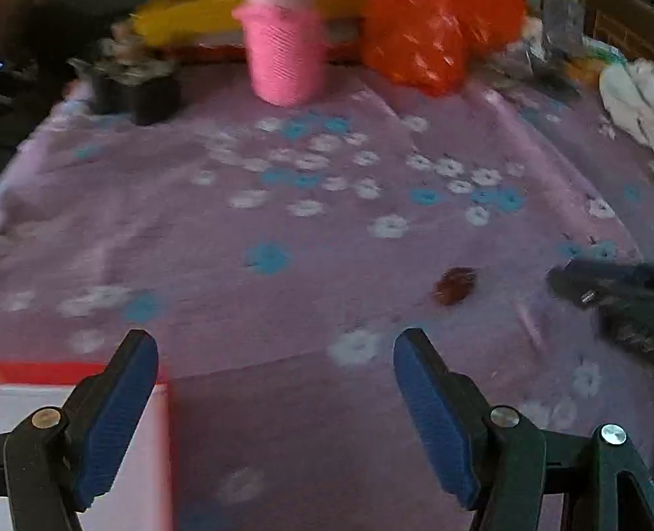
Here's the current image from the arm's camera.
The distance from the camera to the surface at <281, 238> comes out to 28 cm.
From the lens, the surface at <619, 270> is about 20 cm away.
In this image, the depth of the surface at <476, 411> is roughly 8 cm.
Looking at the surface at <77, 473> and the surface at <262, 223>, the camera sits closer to the surface at <77, 473>.
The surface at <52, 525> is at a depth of 4 cm.
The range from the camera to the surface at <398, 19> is 36 cm.
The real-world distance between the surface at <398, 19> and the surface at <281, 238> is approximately 27 cm.
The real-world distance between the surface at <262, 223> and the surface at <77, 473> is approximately 24 cm.
